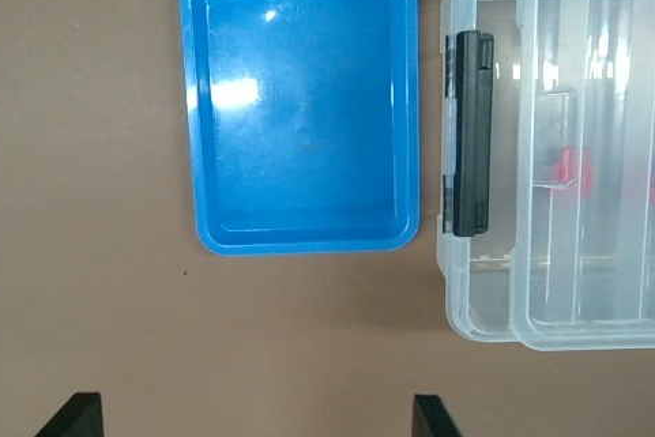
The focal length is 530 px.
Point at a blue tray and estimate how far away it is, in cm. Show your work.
Position in the image: (302, 97)
Edges: (188, 108), (416, 99)
Apparent size = sqrt((416 - 188)^2 + (108 - 99)^2) = 228 px
Physical size ≈ 26.4 cm
Depth = focal length * physical size / apparent size = 530 * 26.4 / 228 = 61.4 cm
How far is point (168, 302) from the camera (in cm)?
68.1
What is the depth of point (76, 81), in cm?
63.4
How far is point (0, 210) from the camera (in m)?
0.666
